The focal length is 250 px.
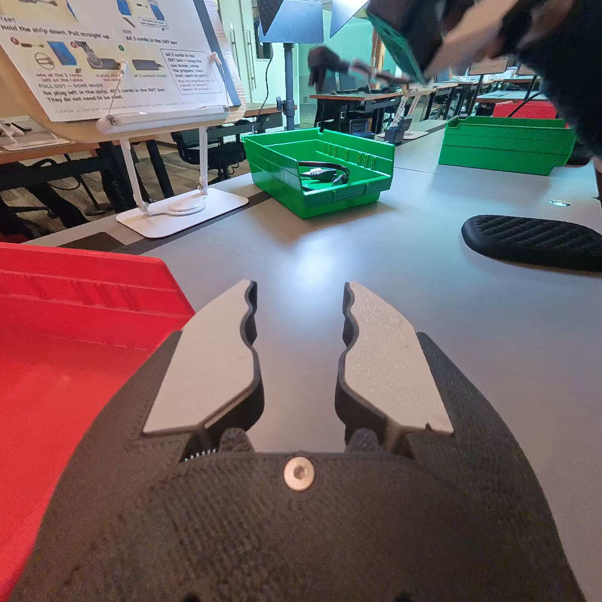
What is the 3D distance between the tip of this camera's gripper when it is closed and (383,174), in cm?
46.9

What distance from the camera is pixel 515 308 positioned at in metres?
0.287

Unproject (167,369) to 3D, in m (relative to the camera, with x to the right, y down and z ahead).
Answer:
(-0.040, 0.021, 0.076)

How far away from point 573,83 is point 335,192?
0.294m

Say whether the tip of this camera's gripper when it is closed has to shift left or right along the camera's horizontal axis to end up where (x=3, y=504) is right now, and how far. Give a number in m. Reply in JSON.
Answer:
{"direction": "left", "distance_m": 0.187}

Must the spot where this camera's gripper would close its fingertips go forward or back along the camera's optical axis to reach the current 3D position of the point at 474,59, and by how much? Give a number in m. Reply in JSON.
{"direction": "forward", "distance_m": 0.088}

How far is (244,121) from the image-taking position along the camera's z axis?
2021 mm

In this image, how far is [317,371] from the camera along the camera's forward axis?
0.230 metres

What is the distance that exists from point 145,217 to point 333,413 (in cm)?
50.0

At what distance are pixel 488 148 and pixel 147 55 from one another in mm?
777

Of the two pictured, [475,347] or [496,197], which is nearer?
[475,347]

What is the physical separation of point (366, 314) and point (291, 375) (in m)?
0.145

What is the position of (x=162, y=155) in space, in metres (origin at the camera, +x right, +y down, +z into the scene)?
(-2.160, -2.278, 3.950)

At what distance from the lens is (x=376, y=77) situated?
0.294 metres

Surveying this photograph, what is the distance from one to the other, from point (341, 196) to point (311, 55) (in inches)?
7.95

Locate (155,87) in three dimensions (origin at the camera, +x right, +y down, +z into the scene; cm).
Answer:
(-21.8, -32.1, 37.8)

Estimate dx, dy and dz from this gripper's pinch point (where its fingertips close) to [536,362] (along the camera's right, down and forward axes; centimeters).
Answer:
(21.7, 6.5, 8.8)

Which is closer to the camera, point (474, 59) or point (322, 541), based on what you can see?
point (322, 541)

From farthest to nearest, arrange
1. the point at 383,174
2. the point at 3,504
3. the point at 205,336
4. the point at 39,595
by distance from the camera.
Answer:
the point at 383,174 > the point at 3,504 > the point at 205,336 > the point at 39,595

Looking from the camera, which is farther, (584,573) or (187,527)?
(584,573)

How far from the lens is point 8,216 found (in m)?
1.497

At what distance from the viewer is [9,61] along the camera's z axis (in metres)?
0.278

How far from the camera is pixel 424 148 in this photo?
0.925m

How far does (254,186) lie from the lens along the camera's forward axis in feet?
2.070

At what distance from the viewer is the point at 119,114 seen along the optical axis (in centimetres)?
33.8

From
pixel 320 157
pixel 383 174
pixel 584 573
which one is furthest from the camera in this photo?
pixel 320 157

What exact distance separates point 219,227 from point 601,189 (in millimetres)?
994
